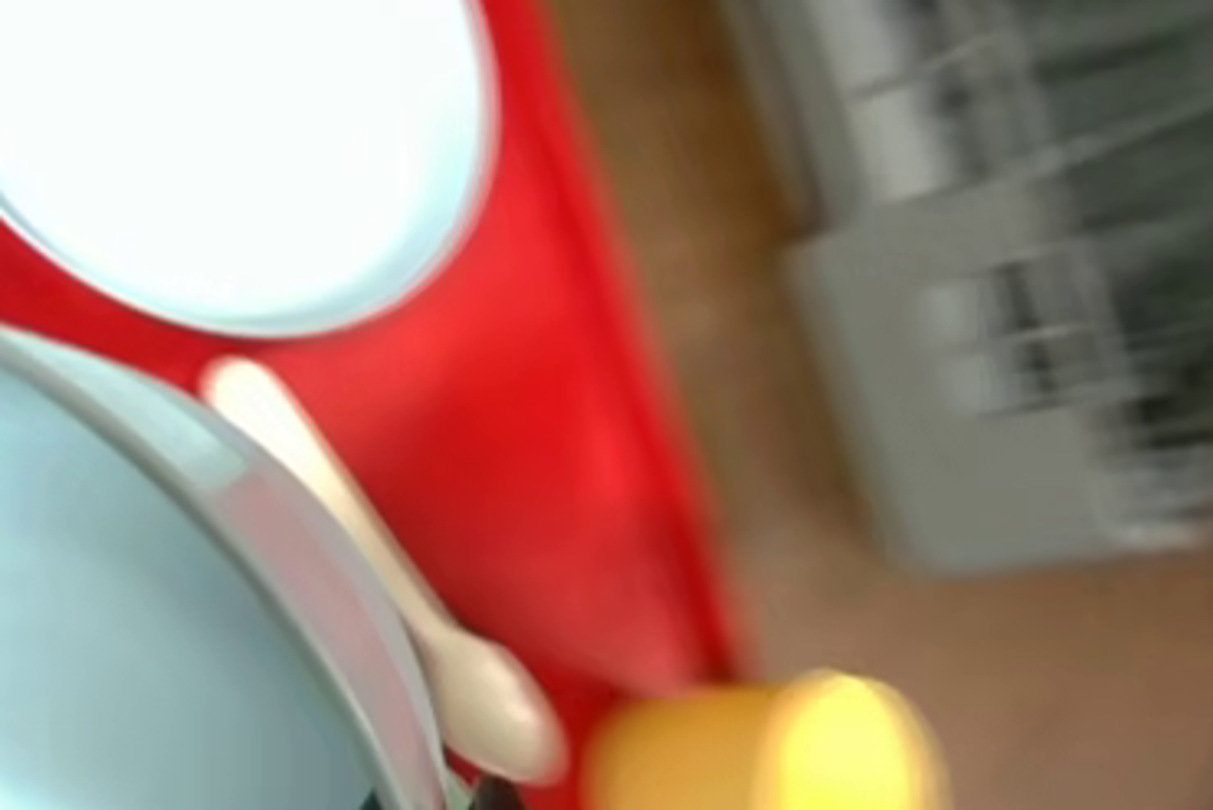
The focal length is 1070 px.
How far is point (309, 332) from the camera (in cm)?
31.8
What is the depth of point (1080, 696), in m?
0.542
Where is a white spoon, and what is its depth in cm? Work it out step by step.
Pixel: (499, 723)
Endpoints: (227, 359), (543, 782)
Size in the image = √((543 - 227)² + (782 - 359)²) = 528 px
Physical size ≈ 16.2 cm
Depth = focal length · physical size / size in the image = 1070 · 16.2 / 528 = 32.8 cm
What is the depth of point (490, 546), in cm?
34.5
